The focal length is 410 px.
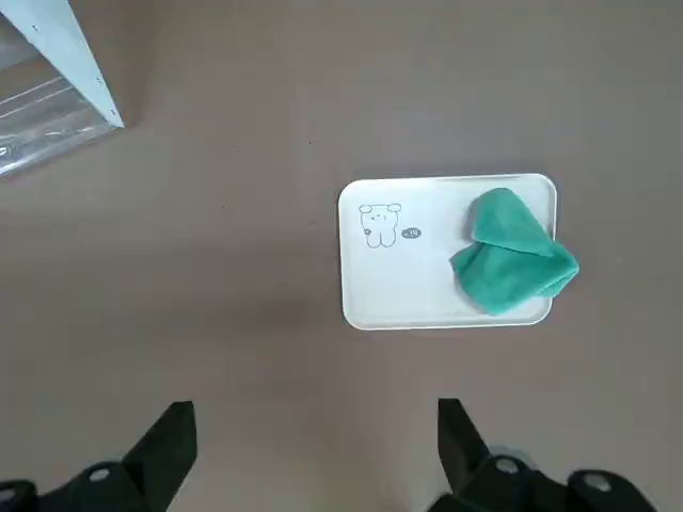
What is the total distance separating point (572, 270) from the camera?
1.731ft

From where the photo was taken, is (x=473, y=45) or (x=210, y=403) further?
(x=210, y=403)

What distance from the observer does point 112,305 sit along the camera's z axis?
24.59 inches

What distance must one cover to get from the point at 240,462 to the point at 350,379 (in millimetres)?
229

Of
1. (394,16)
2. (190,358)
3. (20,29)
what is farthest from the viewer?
(190,358)

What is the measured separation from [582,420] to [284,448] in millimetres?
468

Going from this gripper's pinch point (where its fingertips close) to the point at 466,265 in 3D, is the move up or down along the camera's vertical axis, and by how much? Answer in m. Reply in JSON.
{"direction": "up", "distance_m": 0.044}

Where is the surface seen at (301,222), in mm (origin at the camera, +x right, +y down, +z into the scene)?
(-60, -51, 599)

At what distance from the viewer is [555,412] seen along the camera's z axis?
0.64 meters

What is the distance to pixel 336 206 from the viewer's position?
1.947 ft

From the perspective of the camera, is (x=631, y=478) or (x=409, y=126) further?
(x=631, y=478)

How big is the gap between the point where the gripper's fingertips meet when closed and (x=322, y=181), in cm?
46.3

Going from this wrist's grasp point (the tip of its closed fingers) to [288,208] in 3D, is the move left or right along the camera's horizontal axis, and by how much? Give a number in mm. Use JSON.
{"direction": "left", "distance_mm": 70}

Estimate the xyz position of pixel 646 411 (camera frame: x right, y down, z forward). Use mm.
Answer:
(467, 236, 631)

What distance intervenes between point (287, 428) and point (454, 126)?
518 millimetres

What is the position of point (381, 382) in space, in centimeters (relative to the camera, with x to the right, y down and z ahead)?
(5.9, 19.1, 63.4)

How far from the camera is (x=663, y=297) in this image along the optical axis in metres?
0.60

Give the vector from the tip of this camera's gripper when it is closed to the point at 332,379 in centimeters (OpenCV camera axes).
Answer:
(-0.8, 13.2, 47.9)

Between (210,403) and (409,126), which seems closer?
(409,126)

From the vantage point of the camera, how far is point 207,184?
593 millimetres

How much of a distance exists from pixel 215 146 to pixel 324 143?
156mm

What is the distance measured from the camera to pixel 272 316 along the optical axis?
0.62 metres

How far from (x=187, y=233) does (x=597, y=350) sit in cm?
63.6

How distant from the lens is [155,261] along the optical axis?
2.009 feet

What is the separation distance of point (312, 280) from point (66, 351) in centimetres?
40.2

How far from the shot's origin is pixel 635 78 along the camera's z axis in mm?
554

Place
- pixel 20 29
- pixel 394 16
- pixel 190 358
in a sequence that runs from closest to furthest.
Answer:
pixel 20 29 → pixel 394 16 → pixel 190 358
